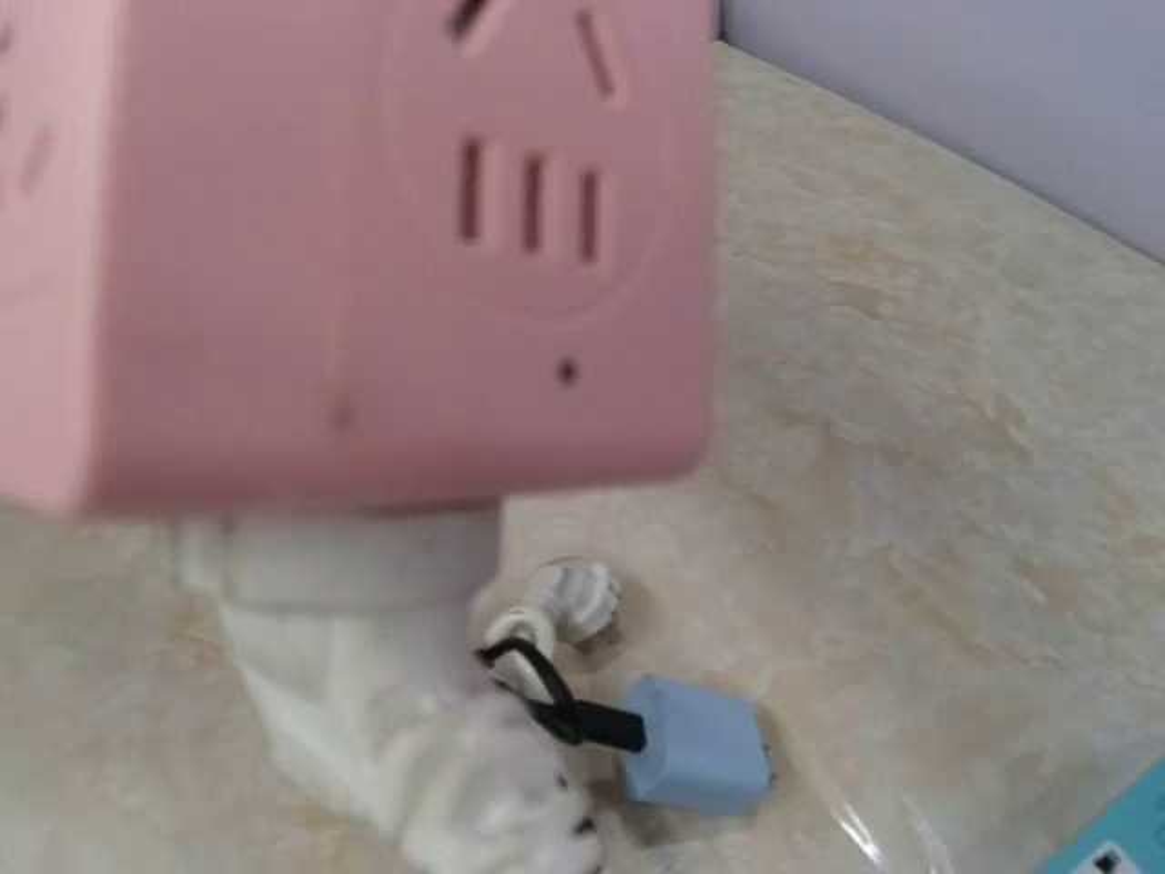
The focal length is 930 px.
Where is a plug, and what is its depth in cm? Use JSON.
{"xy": [701, 763], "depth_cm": 29.4}
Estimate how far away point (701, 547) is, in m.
0.404
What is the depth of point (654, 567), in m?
0.398
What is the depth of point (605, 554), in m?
0.405
